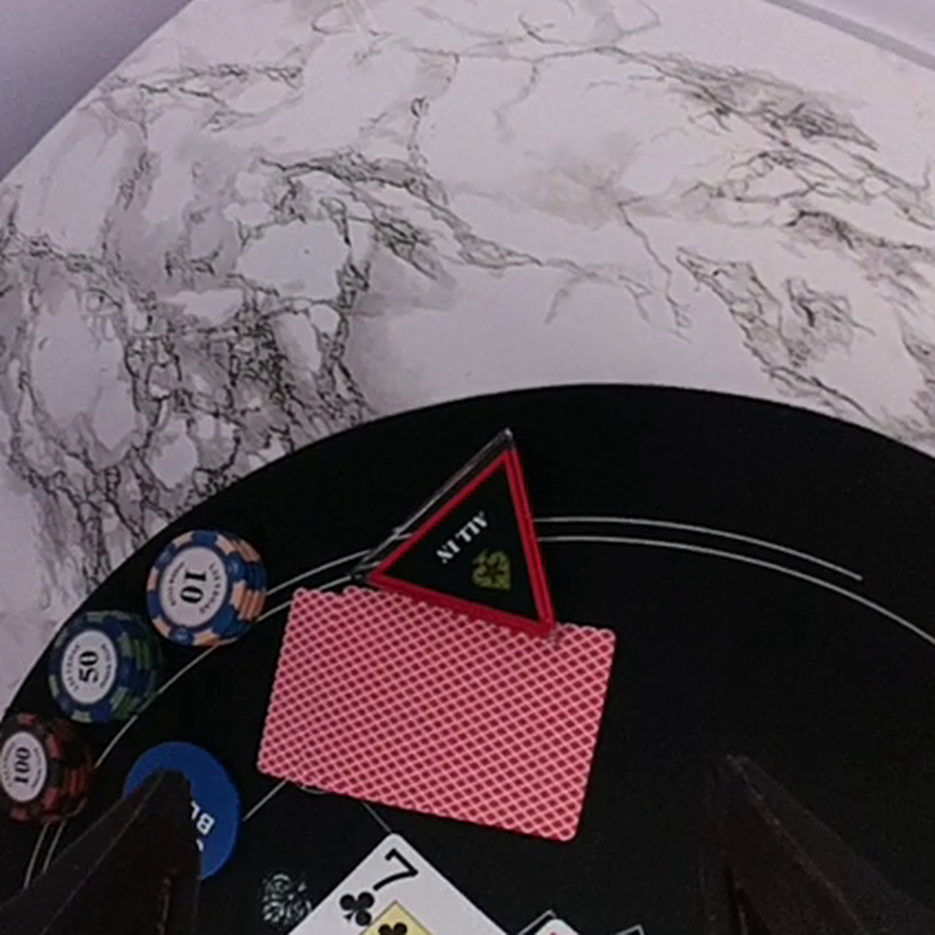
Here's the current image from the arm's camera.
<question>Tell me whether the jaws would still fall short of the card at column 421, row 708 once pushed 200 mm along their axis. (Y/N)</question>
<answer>N</answer>
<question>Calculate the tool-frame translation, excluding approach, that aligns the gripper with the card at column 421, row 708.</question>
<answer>Left: 7 mm, down: 85 mm</answer>
